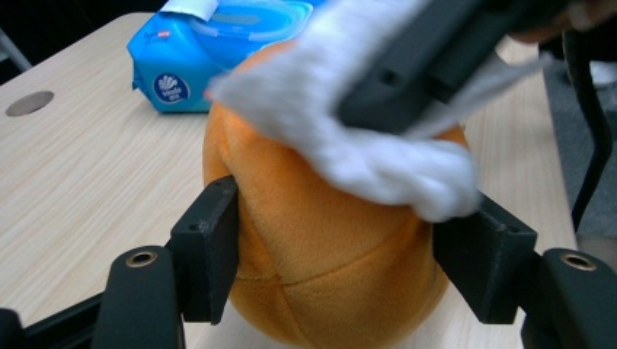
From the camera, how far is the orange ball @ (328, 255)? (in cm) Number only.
7

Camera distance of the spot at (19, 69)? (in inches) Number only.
62

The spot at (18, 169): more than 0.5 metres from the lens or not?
nope

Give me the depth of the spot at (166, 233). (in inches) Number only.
8

